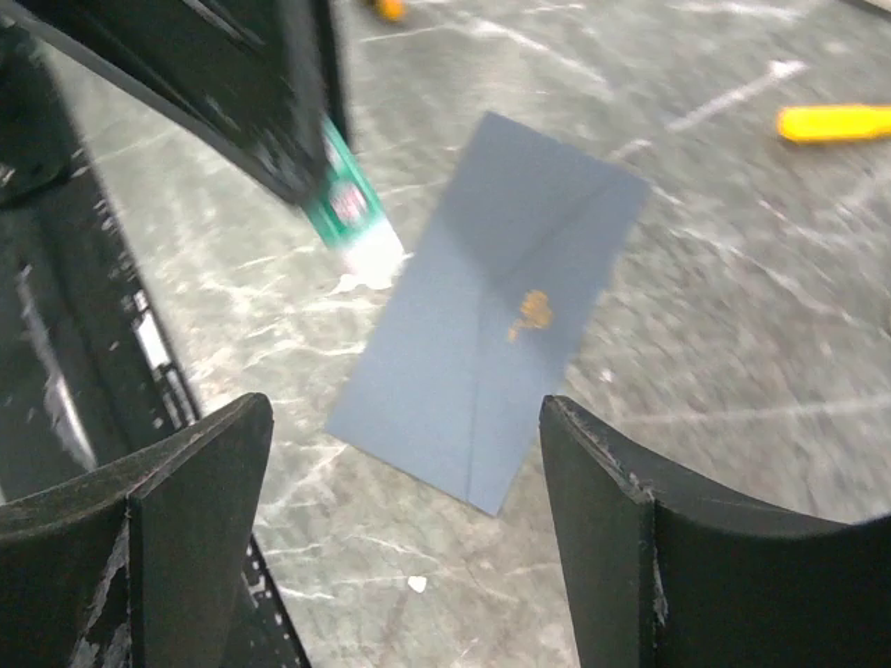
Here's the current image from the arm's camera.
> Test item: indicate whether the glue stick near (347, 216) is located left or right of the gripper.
Easy: left.
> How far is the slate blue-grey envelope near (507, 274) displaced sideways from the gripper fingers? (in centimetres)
5.1 centimetres right, approximately.
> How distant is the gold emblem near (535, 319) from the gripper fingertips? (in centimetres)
My estimate: 22.1 centimetres.
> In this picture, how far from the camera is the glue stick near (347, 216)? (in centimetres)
Somewhere near 16.3 centimetres.
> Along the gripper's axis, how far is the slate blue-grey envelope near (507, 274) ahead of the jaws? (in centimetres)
The slate blue-grey envelope near (507, 274) is 17.8 centimetres ahead.
